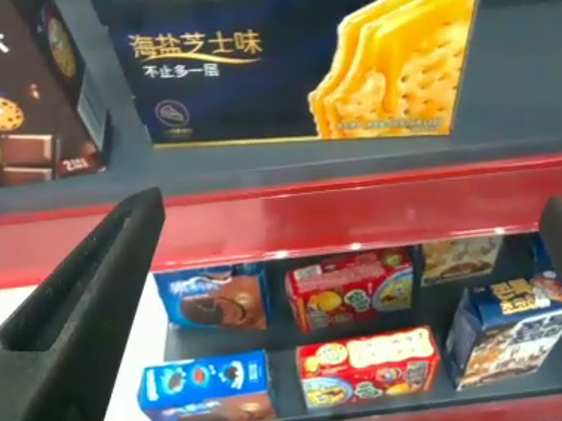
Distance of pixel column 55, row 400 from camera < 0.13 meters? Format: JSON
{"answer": true}
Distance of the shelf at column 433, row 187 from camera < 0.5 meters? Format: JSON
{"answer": true}
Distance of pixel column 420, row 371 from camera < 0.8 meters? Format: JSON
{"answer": true}
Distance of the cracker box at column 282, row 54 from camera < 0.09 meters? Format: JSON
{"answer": false}
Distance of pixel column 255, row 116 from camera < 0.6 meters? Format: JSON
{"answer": true}
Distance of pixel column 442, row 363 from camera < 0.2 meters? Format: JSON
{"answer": false}
